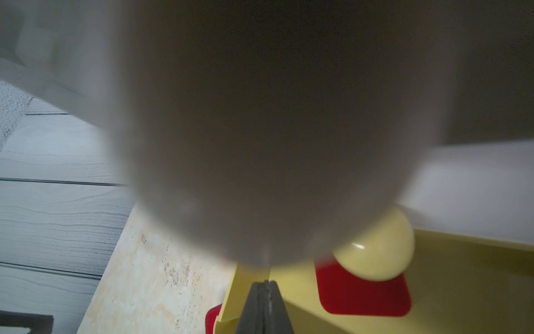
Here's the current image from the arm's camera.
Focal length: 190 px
- the pale yellow round knob at (375, 258) left/right from fingers: Right 1.6 in
- depth of the pale yellow round knob at (375, 258): 2.7 in
